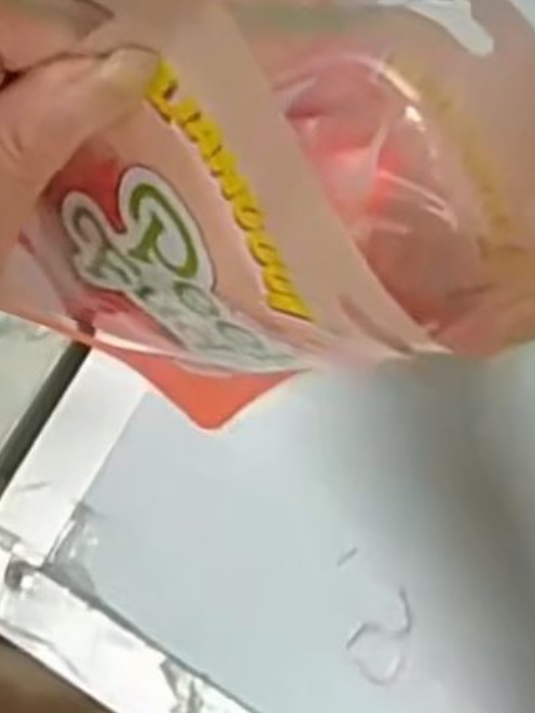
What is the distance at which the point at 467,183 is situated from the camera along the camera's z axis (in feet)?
0.83

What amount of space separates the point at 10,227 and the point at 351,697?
246mm

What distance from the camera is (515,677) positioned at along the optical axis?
41.8 cm

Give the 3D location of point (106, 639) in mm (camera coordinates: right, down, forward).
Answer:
(-57, 97, 407)

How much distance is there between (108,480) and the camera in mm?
415

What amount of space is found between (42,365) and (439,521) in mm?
151

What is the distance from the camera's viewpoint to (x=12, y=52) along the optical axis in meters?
0.20

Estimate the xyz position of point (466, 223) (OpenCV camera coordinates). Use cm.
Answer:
(4.4, -3.0, 25.7)

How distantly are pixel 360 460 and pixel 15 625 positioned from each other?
13.4cm

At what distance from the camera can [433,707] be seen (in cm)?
41.5

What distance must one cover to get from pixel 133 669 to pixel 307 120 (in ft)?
0.73

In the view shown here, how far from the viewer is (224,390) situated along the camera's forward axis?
415mm

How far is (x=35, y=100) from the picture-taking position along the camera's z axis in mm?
209

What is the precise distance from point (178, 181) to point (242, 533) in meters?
0.22

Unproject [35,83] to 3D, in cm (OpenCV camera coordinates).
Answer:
(-4.4, -5.2, 20.8)

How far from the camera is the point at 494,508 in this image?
0.42m

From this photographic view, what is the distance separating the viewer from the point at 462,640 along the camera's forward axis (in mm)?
417
